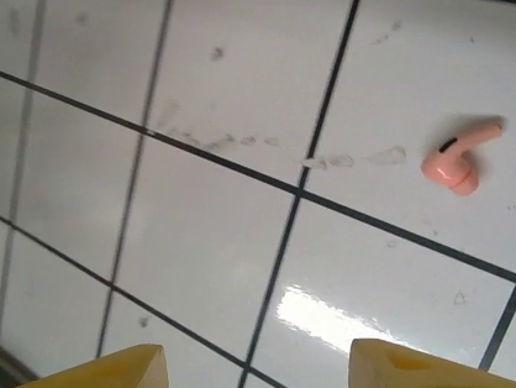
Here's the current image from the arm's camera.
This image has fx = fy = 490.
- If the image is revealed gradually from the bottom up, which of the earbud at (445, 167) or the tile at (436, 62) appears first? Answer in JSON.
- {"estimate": "the earbud"}
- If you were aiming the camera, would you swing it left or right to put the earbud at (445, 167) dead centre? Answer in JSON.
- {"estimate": "right"}
